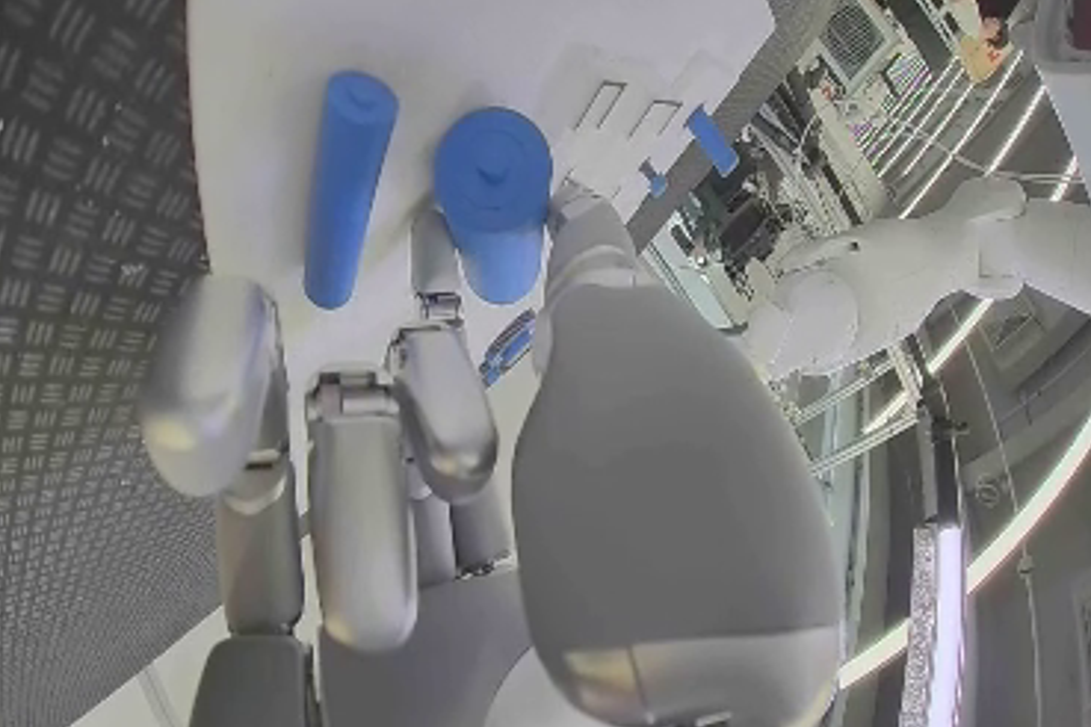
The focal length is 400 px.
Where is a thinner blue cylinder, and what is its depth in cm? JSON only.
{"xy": [347, 181], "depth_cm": 6.9}
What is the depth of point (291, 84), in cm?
6.2
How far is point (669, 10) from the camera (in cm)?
13.3
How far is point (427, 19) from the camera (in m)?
0.073
